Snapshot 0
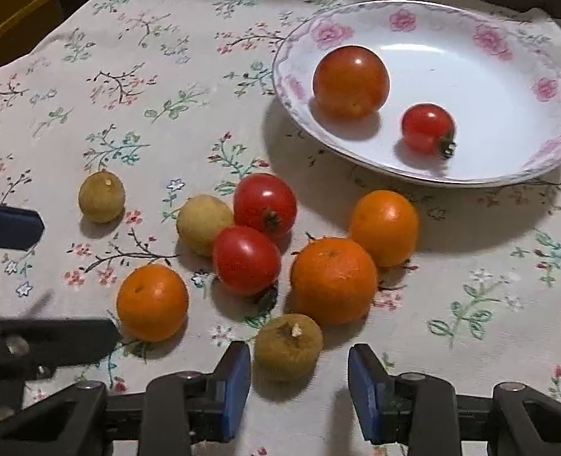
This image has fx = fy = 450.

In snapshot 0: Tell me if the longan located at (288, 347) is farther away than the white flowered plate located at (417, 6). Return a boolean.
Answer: False
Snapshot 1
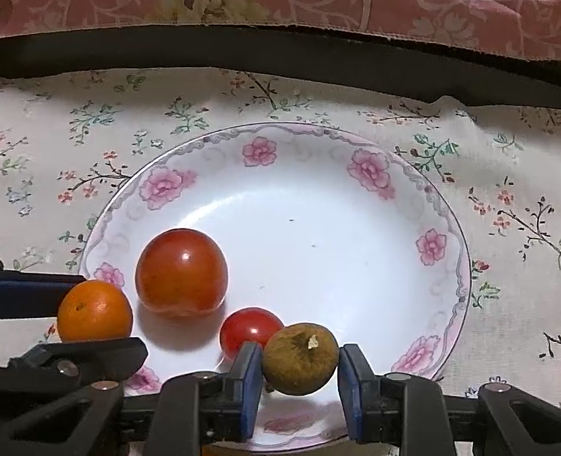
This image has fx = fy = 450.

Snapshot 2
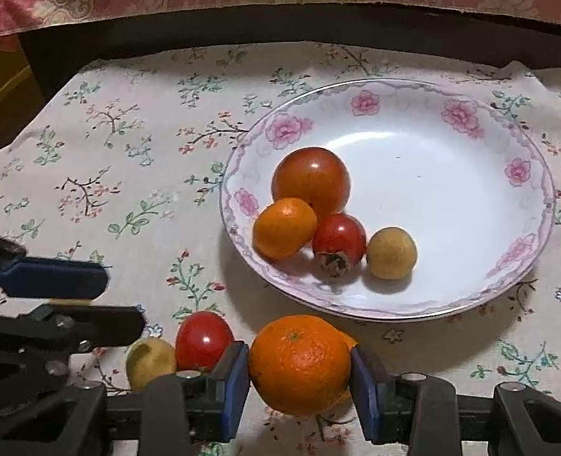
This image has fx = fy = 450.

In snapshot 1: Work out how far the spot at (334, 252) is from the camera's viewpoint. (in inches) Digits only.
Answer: 9.3
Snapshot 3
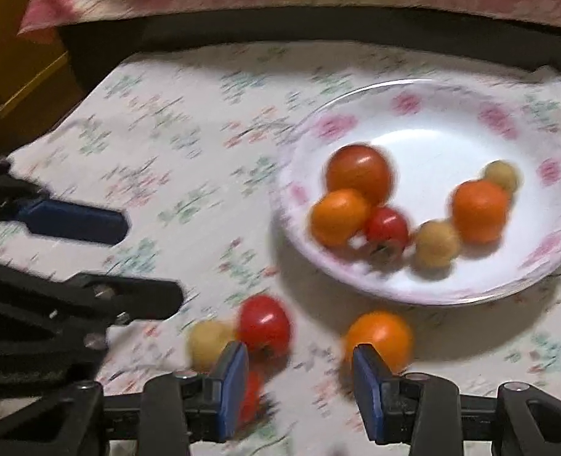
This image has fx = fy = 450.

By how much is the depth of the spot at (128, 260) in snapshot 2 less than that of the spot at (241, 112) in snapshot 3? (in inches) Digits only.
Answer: 3.9
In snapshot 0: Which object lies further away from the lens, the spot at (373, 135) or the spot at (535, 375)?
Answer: spot at (373, 135)
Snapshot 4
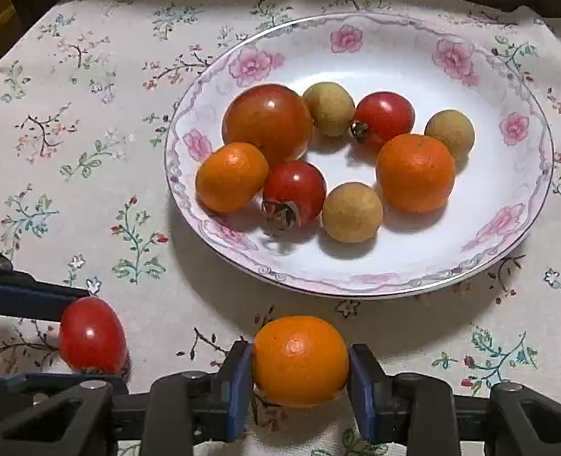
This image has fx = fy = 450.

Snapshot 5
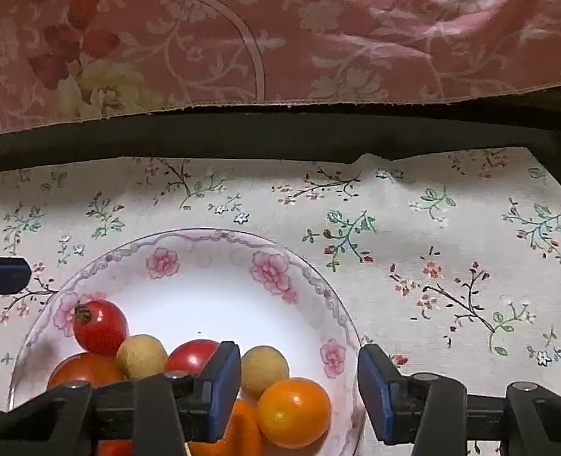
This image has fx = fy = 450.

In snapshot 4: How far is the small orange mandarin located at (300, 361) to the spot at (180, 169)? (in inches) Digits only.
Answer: 4.5
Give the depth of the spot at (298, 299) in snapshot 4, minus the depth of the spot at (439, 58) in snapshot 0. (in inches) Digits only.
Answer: -3.7
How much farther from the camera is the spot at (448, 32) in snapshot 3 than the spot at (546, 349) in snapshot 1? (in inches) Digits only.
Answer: 6.2
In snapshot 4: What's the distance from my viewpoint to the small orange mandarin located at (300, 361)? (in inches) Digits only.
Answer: 5.0
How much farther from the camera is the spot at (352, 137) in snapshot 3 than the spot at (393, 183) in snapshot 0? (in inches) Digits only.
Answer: 2.7
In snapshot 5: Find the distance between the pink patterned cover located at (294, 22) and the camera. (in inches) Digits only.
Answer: 10.1
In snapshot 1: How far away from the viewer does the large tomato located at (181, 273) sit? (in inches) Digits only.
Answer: 7.6
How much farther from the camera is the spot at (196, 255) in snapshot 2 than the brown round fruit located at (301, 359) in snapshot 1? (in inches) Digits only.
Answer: 5.3
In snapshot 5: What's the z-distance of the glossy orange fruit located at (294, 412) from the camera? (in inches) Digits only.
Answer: 6.9
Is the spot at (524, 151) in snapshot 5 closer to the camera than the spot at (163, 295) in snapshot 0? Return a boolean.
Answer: False
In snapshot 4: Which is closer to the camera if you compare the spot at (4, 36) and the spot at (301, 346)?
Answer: spot at (301, 346)
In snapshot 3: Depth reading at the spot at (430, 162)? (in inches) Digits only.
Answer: 11.5
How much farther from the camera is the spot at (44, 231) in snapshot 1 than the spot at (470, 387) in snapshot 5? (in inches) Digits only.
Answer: 2.3
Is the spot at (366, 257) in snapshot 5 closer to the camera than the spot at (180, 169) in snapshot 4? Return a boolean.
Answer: False
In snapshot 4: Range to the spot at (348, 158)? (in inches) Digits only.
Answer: 9.0
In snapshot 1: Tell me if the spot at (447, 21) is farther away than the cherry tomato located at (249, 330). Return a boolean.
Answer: True
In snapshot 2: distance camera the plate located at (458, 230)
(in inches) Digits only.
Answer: 9.4
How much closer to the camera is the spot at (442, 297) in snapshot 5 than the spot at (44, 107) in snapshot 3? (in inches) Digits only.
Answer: 25.1
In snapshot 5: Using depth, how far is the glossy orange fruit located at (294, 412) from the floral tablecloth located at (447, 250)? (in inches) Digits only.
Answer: 5.3
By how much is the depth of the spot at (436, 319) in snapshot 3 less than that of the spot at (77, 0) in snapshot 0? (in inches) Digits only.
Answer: 9.9
